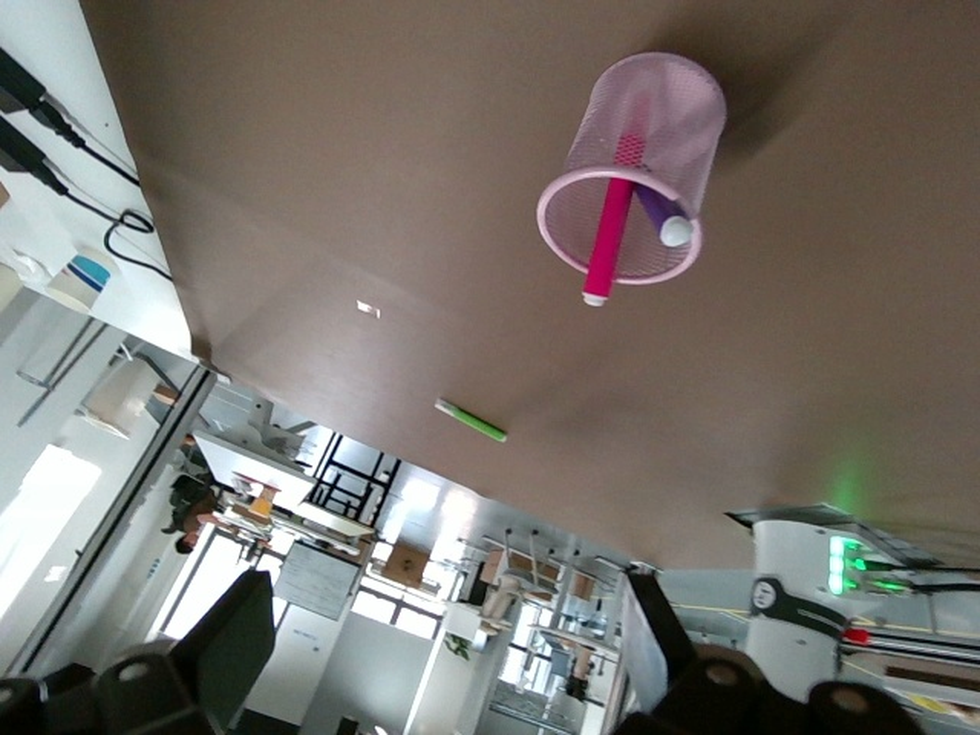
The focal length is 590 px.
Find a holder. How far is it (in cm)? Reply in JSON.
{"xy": [643, 130], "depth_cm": 31.9}
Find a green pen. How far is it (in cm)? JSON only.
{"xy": [472, 421], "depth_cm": 96.9}
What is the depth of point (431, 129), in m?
0.444
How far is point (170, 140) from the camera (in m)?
0.571
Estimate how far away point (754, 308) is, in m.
0.495
